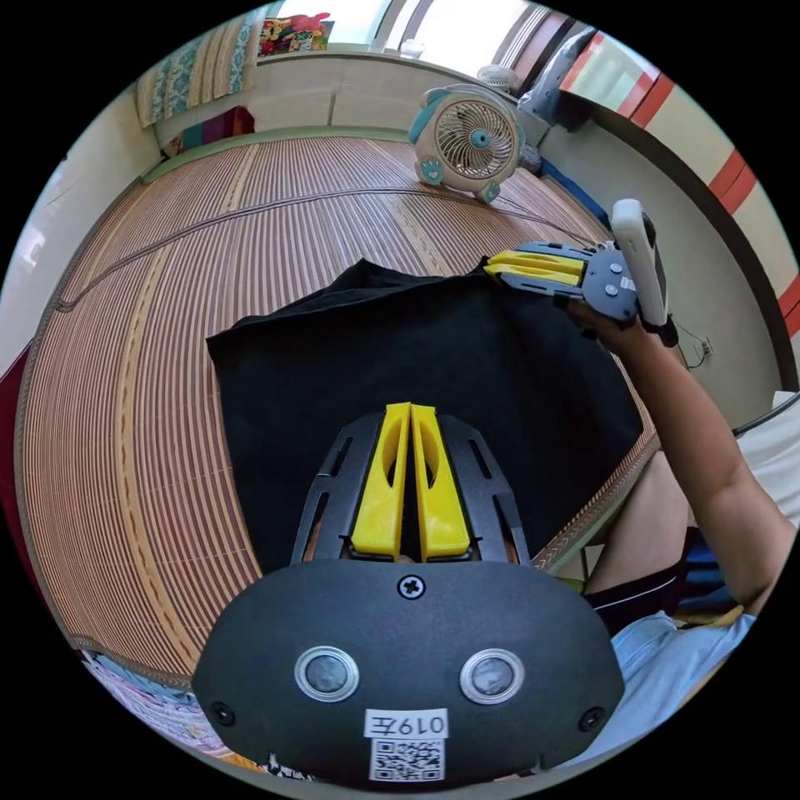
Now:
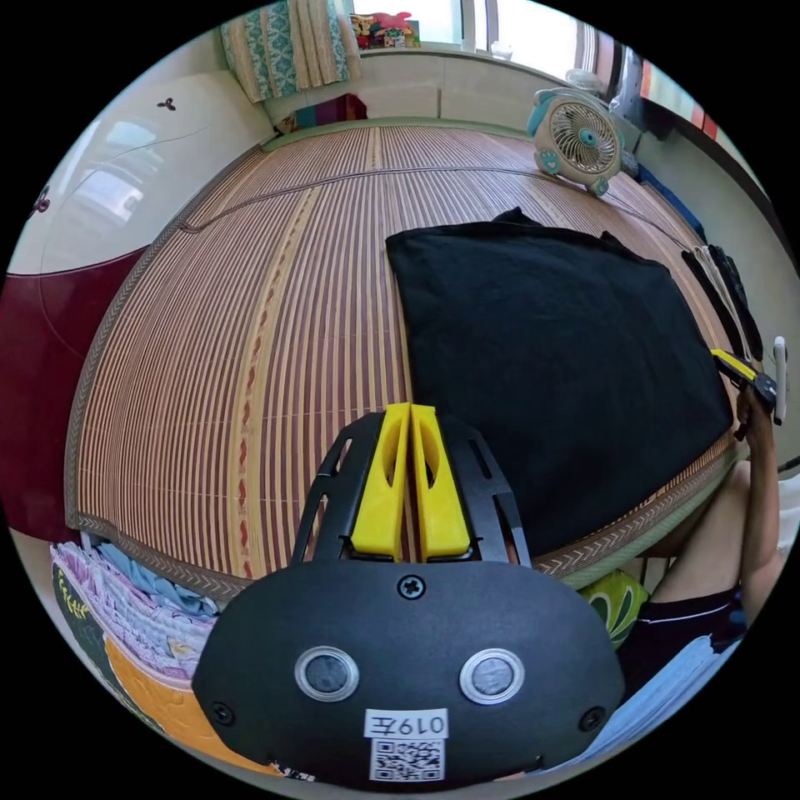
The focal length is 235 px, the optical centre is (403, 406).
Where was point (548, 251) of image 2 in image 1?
[399, 314]
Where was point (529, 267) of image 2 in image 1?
[369, 349]
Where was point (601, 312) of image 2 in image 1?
[462, 384]
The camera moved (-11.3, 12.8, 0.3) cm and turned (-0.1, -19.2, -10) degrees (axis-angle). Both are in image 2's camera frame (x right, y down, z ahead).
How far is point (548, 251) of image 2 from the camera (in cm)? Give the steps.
In image 1: (399, 314)
Lens distortion: too large to triangulate
Depth by eye ≈ 27.6 cm
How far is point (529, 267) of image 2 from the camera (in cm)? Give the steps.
In image 1: (369, 349)
Lens distortion: too large to triangulate
Depth by eye ≈ 26.6 cm
